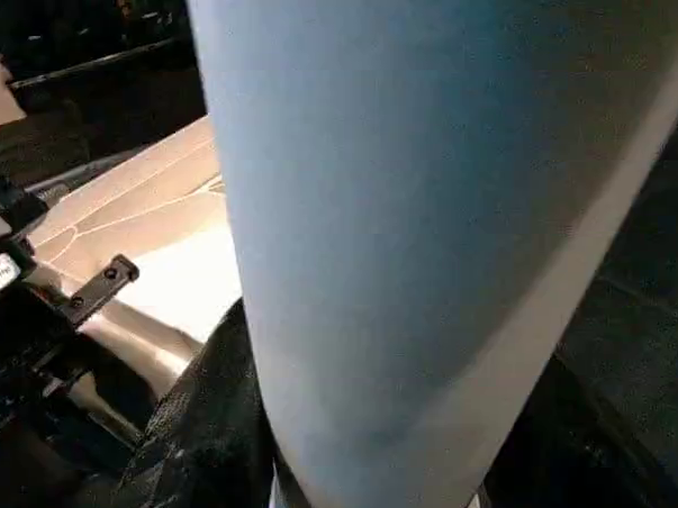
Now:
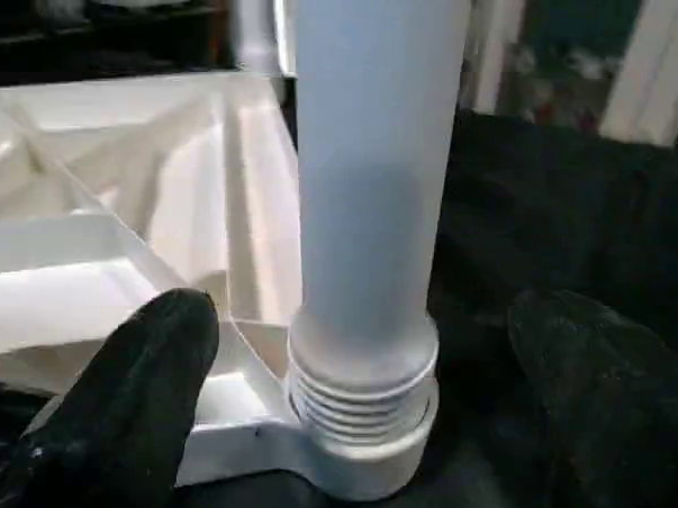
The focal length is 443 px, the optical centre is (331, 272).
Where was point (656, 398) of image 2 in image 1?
on the gripper
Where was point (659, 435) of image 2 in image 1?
on the gripper
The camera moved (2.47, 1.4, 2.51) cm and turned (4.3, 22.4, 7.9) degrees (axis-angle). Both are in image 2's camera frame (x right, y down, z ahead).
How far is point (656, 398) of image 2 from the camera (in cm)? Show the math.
Match in image 1: it moves with the camera, so can't triangulate
Depth by eye ≈ 6.7 cm
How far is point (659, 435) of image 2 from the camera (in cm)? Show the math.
Match in image 1: it moves with the camera, so can't triangulate
Depth by eye ≈ 6.5 cm
